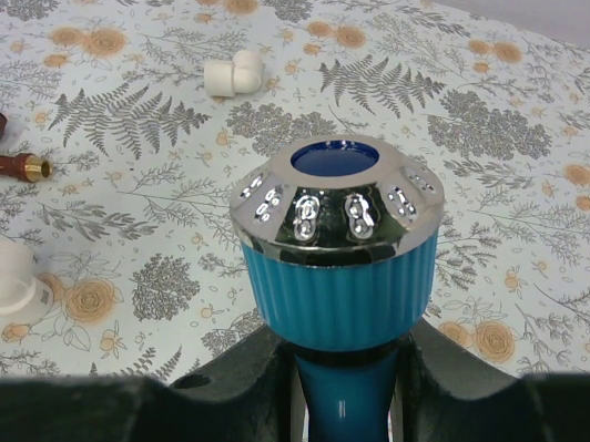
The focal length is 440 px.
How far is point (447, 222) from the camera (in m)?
0.453
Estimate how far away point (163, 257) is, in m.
0.393
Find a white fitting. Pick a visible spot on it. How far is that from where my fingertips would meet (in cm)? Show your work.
Where the fingertips would meet: pixel (346, 298), depth ≈ 14.9 cm
White fitting: pixel (227, 79), depth ≈ 45.6 cm
Forward = object depth − fingertip depth = 45.6 − 14.9 = 30.7 cm
Right of the fingertips ≈ -13.0 cm
Down from the fingertips ≈ -19.5 cm
Total distance = √(forward² + right² + down²) = √(30.7² + (-13.0)² + (-19.5)²) = 38.6 cm
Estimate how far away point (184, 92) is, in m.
0.479
